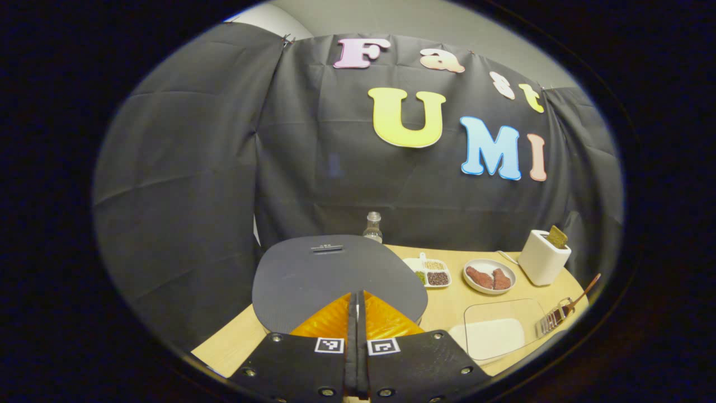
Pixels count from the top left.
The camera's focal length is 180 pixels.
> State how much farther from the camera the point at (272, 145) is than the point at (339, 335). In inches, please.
26.6
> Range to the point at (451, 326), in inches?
11.2
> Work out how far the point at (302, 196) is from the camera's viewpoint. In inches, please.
31.4
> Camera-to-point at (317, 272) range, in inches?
8.7
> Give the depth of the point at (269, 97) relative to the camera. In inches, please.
27.9
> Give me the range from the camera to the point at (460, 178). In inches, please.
26.8
